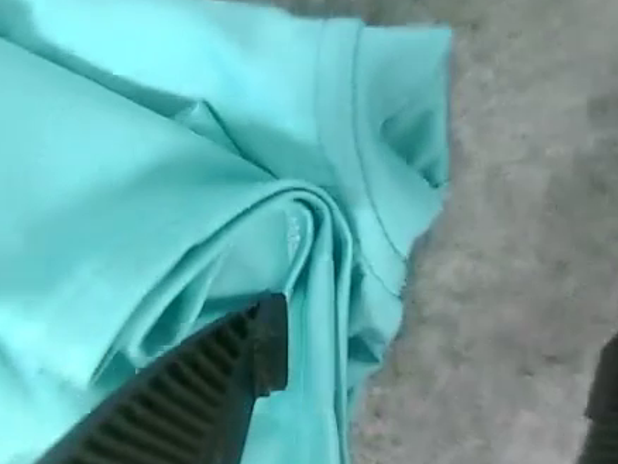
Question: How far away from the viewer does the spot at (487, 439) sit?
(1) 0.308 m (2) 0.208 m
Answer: (2) 0.208 m

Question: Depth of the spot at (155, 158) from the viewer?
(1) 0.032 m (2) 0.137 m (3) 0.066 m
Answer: (2) 0.137 m

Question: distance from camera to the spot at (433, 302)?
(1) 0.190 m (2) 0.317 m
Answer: (1) 0.190 m

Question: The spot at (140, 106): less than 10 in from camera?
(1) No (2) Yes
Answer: (2) Yes

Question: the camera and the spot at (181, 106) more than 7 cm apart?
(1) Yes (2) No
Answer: (1) Yes

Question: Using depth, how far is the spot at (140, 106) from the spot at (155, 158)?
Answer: 0.012 m

